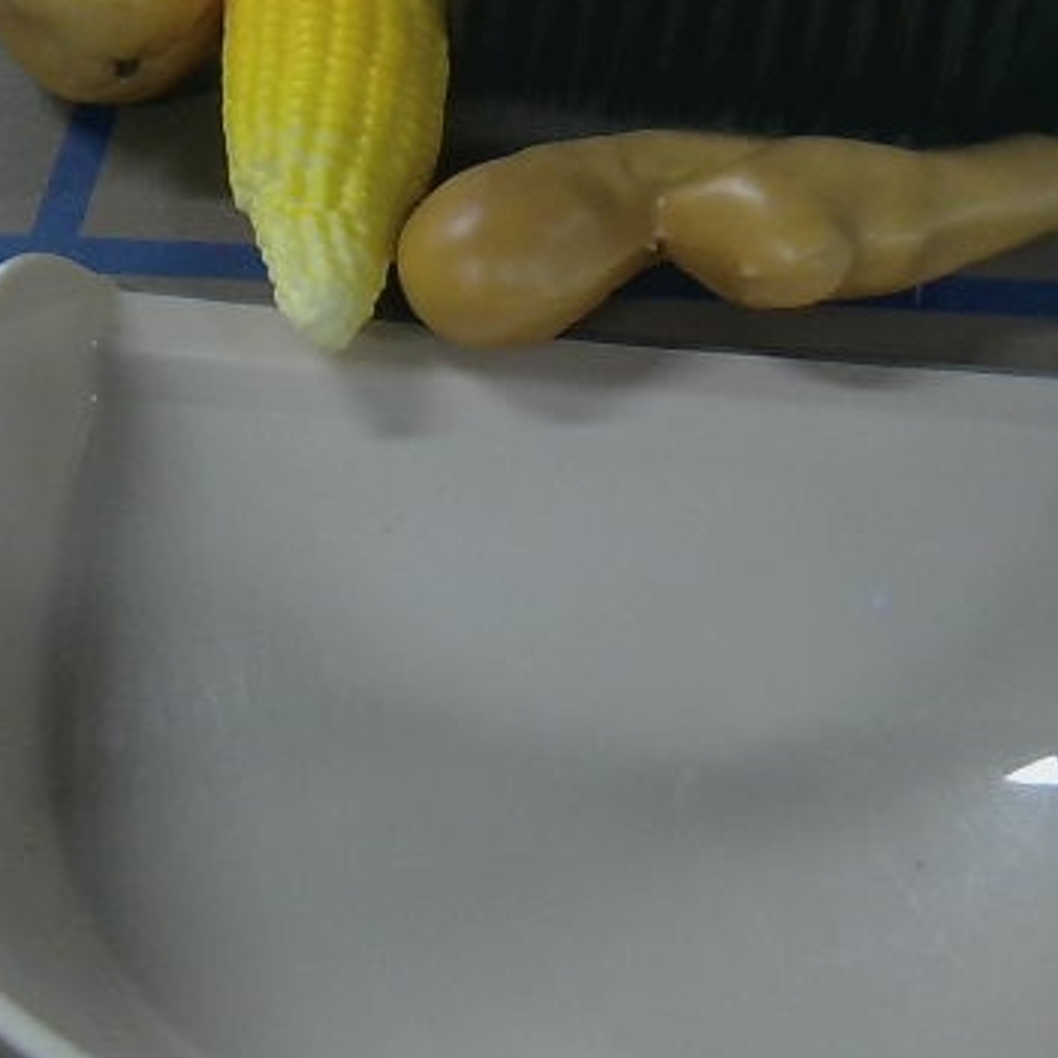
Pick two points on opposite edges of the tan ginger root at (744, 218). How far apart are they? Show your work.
Real span ≈ 3.2 cm
Edges: (733, 136), (757, 306)
Span in pixels = √((757 − 733)² + (306 − 136)²) = 172 px
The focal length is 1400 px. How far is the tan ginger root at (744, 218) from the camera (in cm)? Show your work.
Distance = focal length × real span / span in pixels = 1400 × 3.2 / 172 = 26.0 cm
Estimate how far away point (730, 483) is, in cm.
24.9
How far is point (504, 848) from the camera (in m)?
0.212
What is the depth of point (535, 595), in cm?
23.7
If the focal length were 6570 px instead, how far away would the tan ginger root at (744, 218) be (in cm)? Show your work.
Distance = focal length × real span / span in pixels = 6570 × 3.2 / 172 = 122.2 cm
